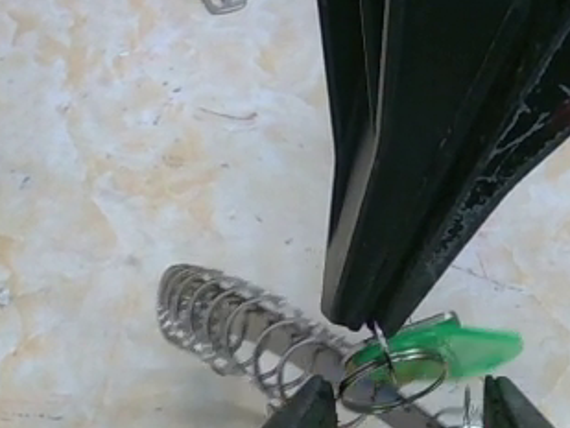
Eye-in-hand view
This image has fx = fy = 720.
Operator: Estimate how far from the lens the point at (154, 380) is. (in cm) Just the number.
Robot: 26.1
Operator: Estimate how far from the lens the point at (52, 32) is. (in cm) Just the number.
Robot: 39.1
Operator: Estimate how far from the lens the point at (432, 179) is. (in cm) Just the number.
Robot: 9.7
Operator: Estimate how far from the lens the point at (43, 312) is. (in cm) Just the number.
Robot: 28.6
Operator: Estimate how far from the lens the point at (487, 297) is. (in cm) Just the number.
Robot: 26.1
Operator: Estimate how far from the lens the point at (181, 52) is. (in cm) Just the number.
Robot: 37.0
